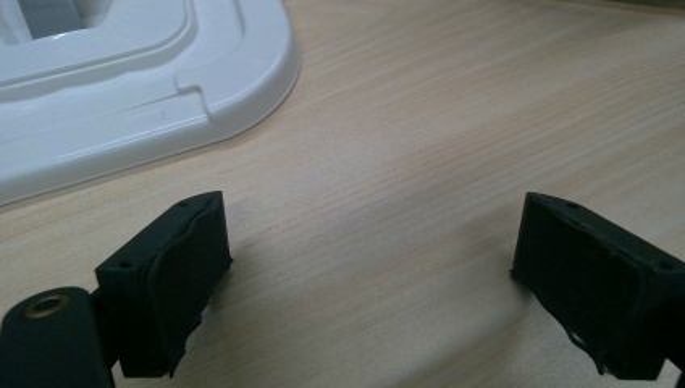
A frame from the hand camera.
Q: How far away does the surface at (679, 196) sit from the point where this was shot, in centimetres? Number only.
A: 11.7
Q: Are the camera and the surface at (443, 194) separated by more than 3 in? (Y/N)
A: Y.
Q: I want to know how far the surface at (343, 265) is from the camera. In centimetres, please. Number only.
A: 10.6
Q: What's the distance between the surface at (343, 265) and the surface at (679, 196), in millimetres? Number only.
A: 116
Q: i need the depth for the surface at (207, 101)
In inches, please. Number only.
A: 4.6
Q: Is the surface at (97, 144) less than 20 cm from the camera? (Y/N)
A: Y.
